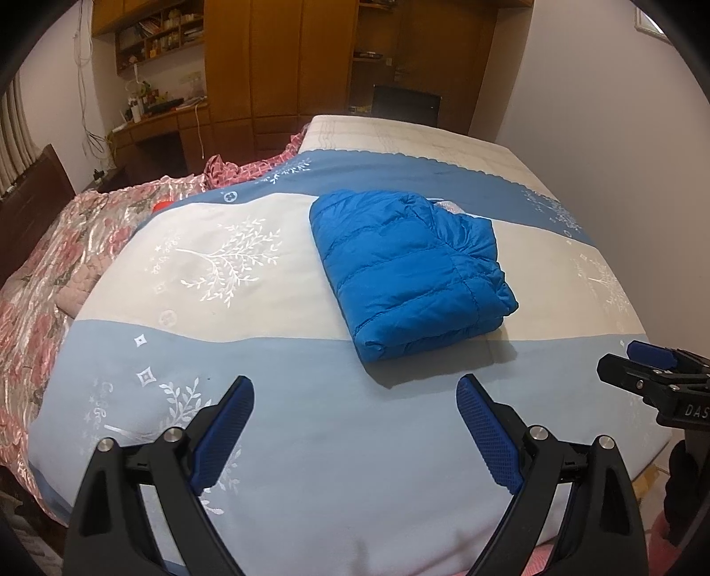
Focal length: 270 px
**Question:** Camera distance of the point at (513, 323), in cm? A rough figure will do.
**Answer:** 42 cm

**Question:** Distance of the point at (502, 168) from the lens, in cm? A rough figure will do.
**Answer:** 88 cm

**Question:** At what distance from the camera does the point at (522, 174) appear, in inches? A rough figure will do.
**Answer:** 35 in

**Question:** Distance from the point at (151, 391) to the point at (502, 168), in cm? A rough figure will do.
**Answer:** 124 cm

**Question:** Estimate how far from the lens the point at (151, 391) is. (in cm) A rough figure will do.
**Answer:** 28 cm

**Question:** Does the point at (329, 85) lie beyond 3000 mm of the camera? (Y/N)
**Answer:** N

